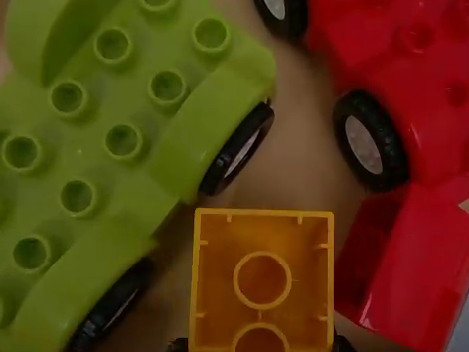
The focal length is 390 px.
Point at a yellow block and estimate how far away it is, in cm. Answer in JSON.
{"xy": [261, 249], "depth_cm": 9.1}
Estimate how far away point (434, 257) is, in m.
0.087
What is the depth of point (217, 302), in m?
0.090
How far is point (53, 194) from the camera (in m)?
0.092
